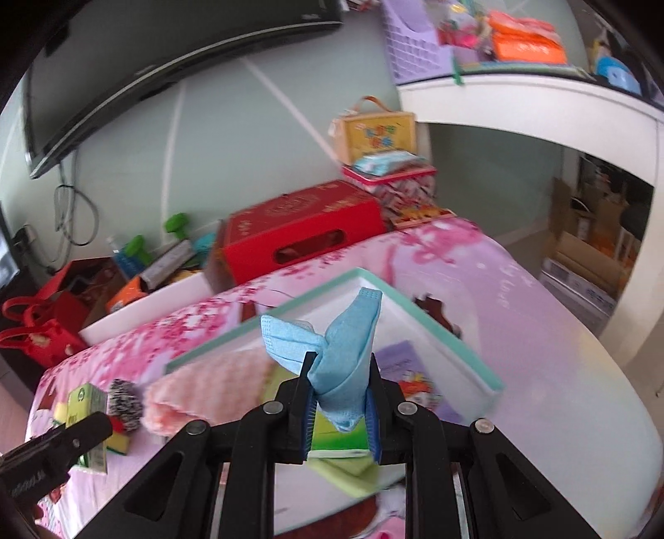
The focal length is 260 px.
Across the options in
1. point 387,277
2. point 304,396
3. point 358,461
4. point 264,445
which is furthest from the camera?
point 387,277

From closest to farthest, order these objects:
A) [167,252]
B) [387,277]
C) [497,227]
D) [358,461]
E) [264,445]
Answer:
1. [264,445]
2. [358,461]
3. [387,277]
4. [167,252]
5. [497,227]

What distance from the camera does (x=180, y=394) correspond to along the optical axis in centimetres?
17.9

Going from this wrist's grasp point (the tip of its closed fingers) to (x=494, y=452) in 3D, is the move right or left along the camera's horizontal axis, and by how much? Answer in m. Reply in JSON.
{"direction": "right", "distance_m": 0.043}

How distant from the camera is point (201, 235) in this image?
660 millimetres

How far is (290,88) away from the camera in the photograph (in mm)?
513

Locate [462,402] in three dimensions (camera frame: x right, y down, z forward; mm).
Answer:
(109, 95, 188)

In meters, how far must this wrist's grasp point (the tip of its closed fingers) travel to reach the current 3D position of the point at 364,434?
0.080

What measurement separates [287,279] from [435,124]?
73.9 centimetres

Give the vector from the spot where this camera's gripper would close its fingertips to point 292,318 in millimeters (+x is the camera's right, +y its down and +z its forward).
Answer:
(-56, -5, 188)

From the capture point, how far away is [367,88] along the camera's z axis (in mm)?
558

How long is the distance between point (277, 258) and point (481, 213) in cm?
90.3

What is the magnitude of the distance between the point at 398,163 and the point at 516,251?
36.79 inches

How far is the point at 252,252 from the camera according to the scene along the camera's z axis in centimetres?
47.7

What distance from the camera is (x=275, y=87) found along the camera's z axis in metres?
0.499

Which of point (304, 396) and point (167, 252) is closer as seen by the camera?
point (304, 396)

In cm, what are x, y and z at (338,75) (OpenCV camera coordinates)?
(0.6, -60.4, 51.7)

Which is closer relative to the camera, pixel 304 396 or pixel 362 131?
pixel 304 396

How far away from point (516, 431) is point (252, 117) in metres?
0.792

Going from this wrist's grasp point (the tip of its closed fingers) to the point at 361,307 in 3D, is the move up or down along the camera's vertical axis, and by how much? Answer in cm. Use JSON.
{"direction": "up", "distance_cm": 3.0}

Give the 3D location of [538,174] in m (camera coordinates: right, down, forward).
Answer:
(1.056, -0.620, 0.909)

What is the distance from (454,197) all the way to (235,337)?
906mm

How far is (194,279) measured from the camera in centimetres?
41.6

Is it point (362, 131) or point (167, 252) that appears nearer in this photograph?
point (167, 252)

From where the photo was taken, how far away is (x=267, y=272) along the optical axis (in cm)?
49.4

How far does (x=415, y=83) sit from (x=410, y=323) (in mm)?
612

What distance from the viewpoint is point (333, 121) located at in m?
0.541
